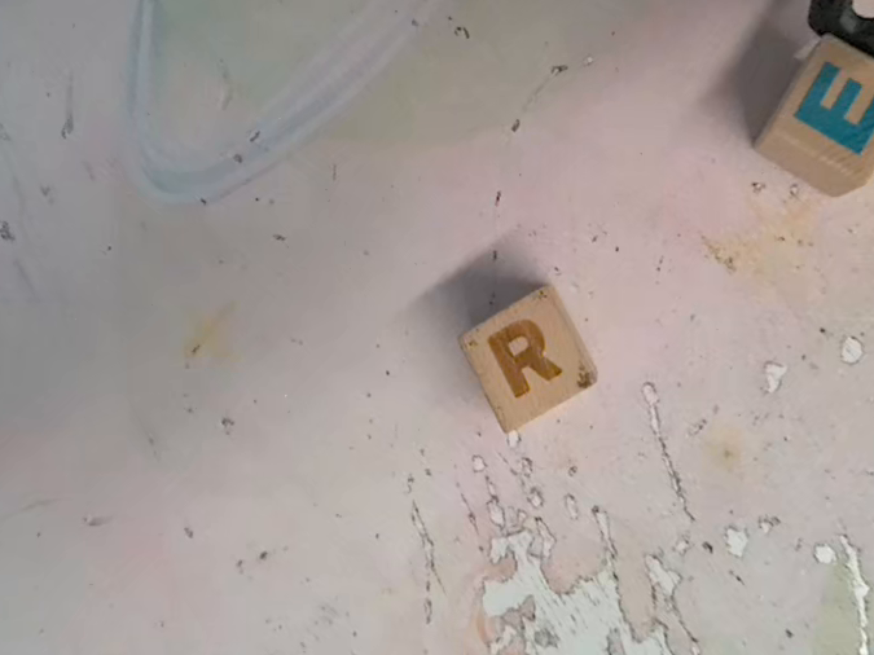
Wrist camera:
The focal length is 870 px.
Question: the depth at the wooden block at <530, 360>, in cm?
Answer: Approx. 24.5 centimetres.

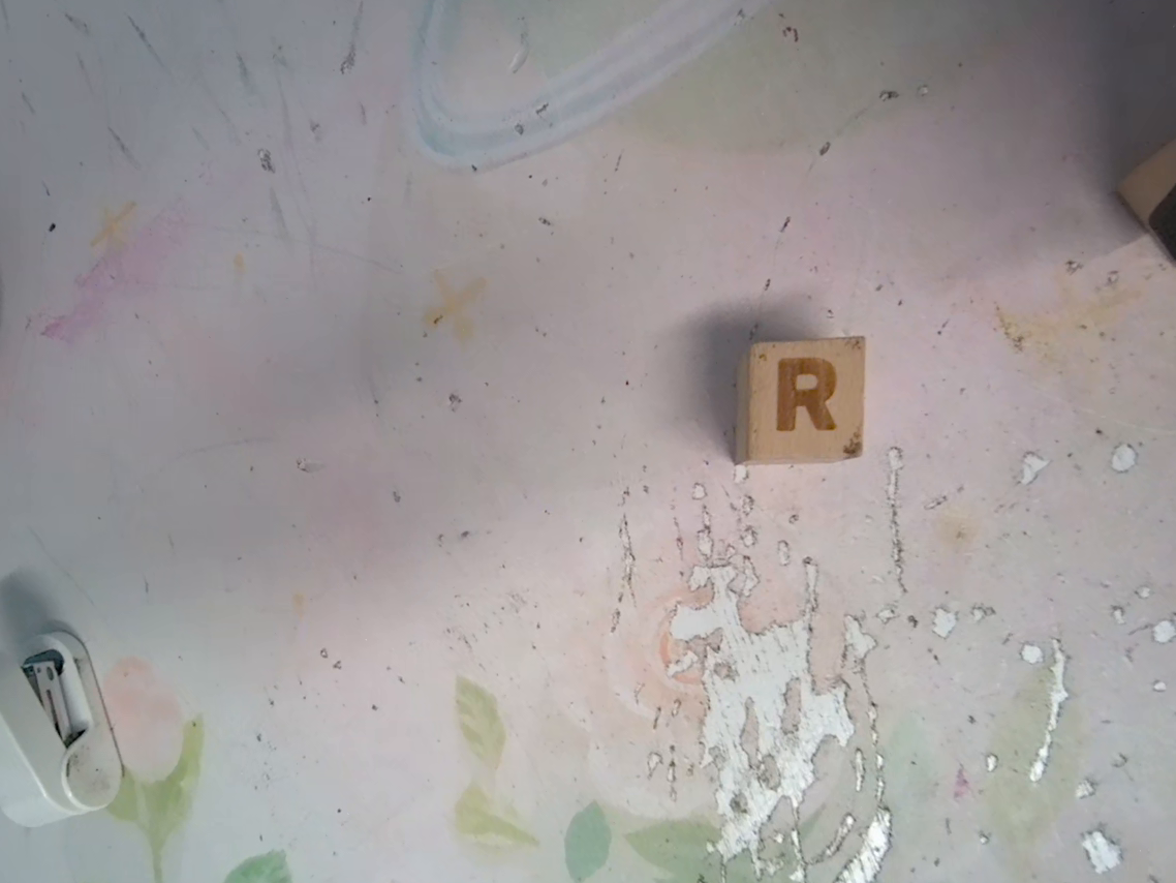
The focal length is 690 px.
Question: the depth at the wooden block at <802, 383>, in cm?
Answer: Approx. 18.6 centimetres.

